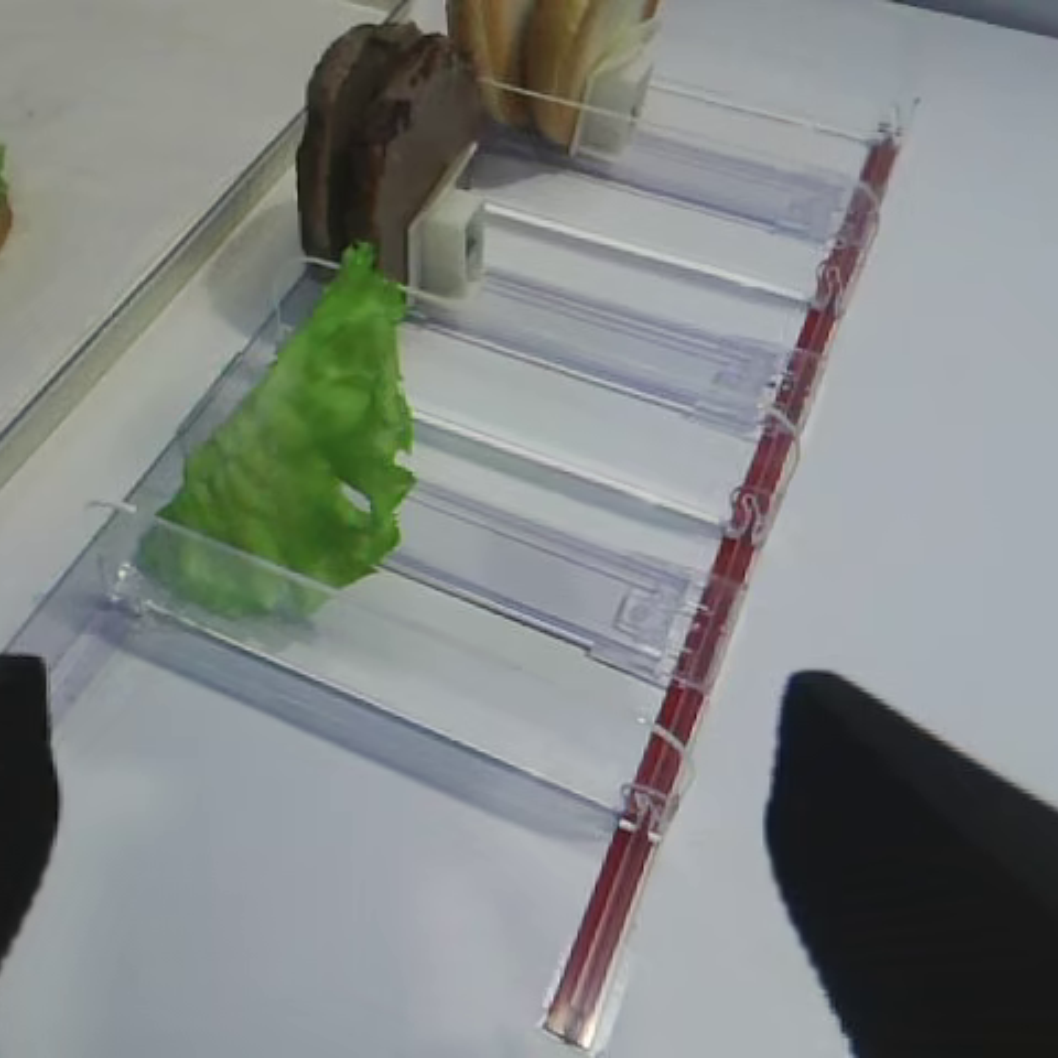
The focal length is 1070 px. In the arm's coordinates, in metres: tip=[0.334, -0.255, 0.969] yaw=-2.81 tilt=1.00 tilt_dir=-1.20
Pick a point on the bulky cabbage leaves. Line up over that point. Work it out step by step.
Bulky cabbage leaves: pixel (300, 439)
Going straight down, the gripper lands at: (469, 1015)
Gap right in the picture: about -0.040 m
Gap up in the picture: about 0.131 m
Picture right, in the arm's axes = (cos(yaw), sin(yaw)) = (cos(-2.81), sin(-2.81)) = (-0.946, -0.326)
Picture up, in the arm's axes = (-sin(yaw), cos(yaw)) = (0.326, -0.946)
Move = gap right * picture right + gap up * picture up = -0.040 * (-0.946, -0.326) + 0.131 * (0.326, -0.946) = (0.081, -0.111) m
Goal = tip + move = (0.334, -0.255) + (0.081, -0.111) = (0.415, -0.366) m
Distance to move = sqrt(0.081^2 + (-0.111)^2) = 0.137 m
Already lined up (within 0.02 m)? 0.137 >= 0.02, so no
